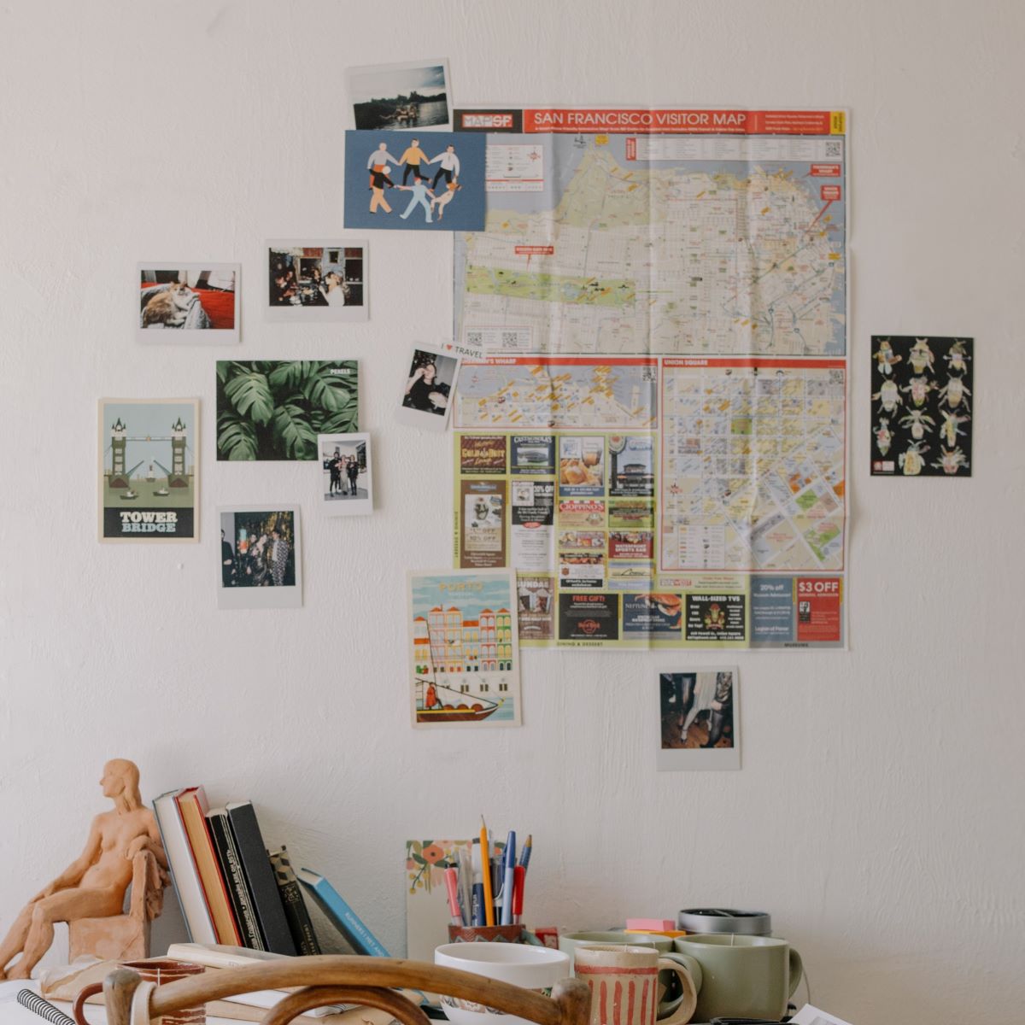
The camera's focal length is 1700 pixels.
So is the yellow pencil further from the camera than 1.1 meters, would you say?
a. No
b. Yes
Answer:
b. Yes
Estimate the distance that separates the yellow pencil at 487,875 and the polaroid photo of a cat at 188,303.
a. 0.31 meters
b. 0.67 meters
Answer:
b. 0.67 meters
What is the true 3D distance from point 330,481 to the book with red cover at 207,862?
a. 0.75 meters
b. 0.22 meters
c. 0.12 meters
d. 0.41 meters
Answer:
d. 0.41 meters
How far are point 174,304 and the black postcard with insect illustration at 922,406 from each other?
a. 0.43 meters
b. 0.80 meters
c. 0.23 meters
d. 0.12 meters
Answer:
b. 0.80 meters
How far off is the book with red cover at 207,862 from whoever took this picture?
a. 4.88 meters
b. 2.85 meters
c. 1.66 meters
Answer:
c. 1.66 meters
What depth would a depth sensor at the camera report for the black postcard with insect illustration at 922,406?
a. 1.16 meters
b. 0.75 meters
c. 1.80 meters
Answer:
c. 1.80 meters
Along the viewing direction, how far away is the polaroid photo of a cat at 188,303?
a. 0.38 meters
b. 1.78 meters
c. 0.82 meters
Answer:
b. 1.78 meters
